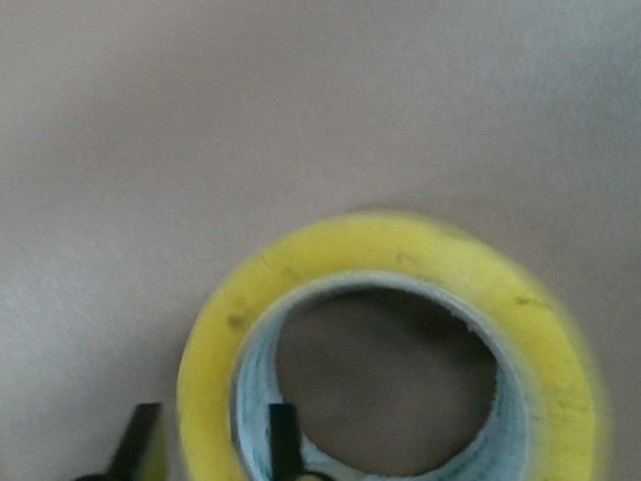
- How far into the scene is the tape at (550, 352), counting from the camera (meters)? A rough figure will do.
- About 0.16 meters.
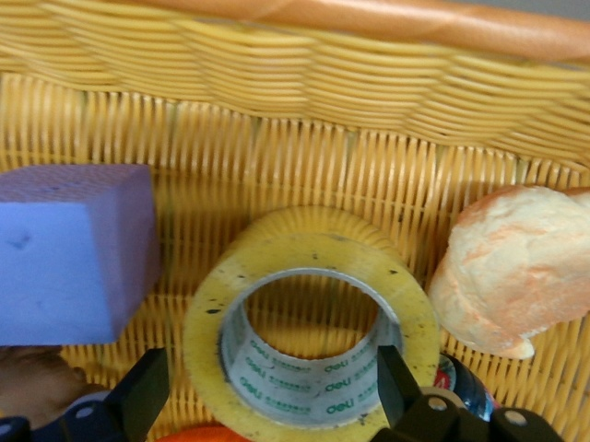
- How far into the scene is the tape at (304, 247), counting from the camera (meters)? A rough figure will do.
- About 0.14 meters.
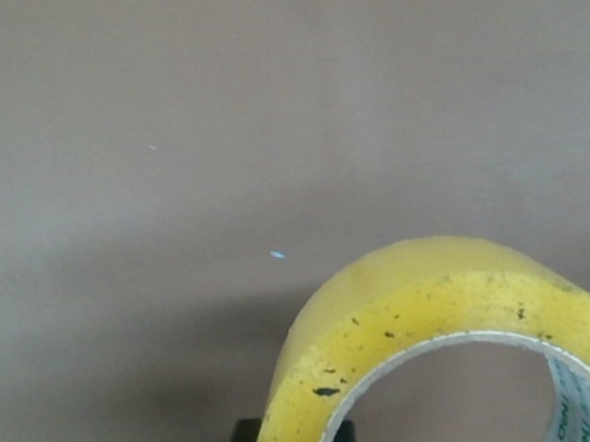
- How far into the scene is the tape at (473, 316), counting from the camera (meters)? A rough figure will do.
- About 0.12 meters.
